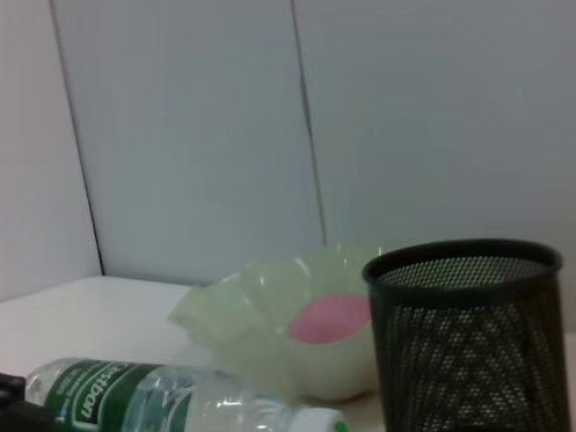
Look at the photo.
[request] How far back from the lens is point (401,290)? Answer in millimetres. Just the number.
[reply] 270
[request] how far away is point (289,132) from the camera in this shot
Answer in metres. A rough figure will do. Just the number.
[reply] 0.62
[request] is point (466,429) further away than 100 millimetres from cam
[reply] Yep.
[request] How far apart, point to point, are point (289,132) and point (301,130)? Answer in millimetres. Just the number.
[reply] 16
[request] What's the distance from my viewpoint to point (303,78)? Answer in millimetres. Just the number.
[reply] 590
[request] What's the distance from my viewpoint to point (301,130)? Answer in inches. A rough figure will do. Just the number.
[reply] 24
